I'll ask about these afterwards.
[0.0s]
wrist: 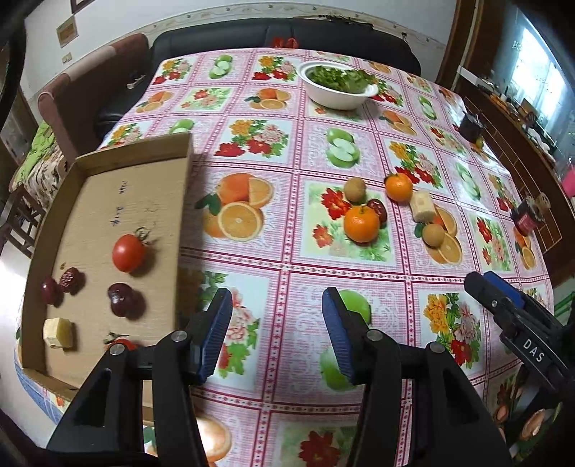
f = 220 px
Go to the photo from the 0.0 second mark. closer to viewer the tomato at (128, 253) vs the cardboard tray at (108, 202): The tomato.
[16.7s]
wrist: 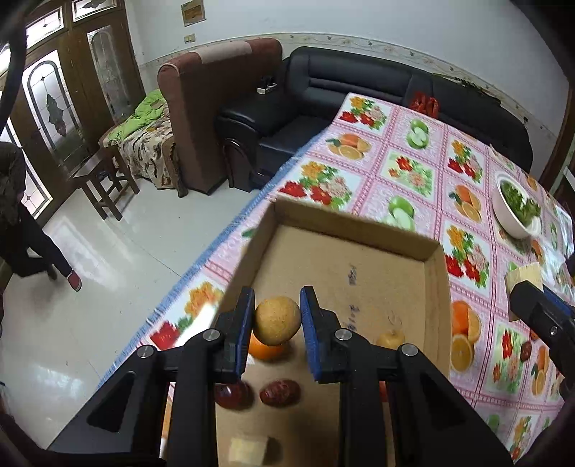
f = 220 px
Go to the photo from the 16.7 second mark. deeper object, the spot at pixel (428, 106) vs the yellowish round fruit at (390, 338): The spot at pixel (428, 106).
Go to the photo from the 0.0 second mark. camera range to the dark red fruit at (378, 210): 21.0 centimetres.
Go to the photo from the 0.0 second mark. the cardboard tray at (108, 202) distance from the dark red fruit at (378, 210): 31.8 centimetres.
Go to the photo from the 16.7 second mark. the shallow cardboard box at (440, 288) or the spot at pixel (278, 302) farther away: The shallow cardboard box at (440, 288).
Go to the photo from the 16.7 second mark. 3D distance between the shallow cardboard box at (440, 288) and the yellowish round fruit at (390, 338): 8.5 centimetres.
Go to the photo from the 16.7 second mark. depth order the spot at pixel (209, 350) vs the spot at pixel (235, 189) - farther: The spot at pixel (235, 189).
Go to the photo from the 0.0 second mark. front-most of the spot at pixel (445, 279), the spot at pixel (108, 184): The spot at pixel (445, 279).
